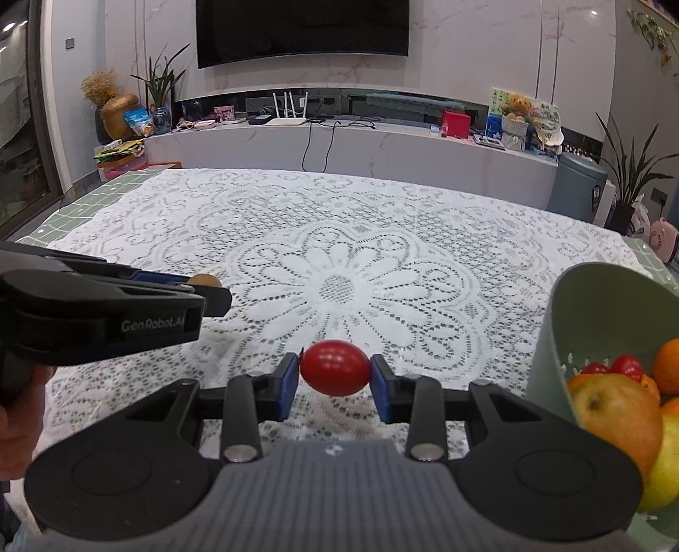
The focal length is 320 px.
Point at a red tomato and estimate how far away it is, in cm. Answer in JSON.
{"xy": [333, 367], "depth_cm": 13.0}
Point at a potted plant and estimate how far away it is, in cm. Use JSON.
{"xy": [159, 81], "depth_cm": 155.1}
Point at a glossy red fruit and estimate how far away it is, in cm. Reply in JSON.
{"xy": [595, 367], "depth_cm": 16.1}
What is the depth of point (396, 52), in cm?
123.4
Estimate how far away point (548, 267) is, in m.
0.303
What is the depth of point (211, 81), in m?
1.601
